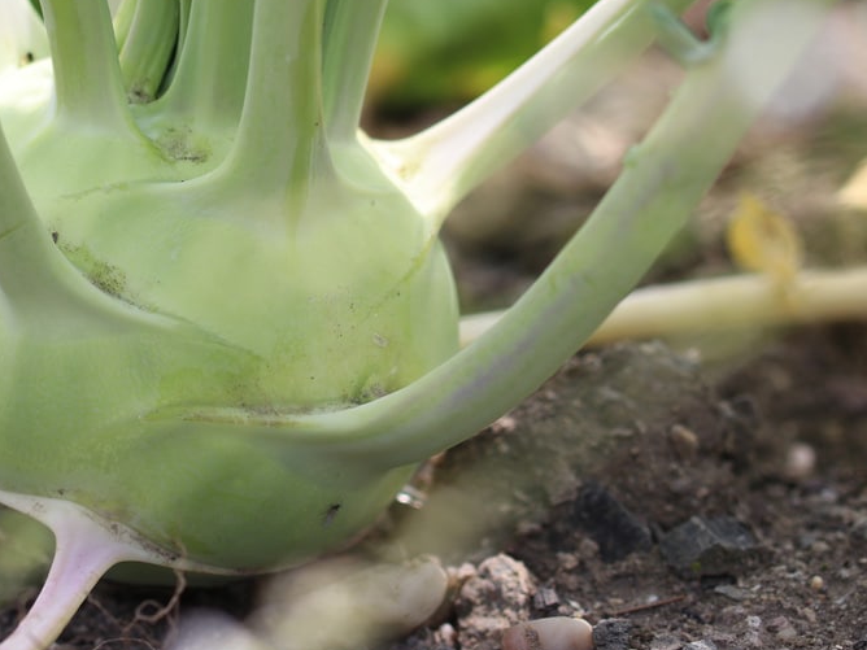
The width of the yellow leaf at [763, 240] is 1 centimeter.
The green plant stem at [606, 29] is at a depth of 33 centimeters.
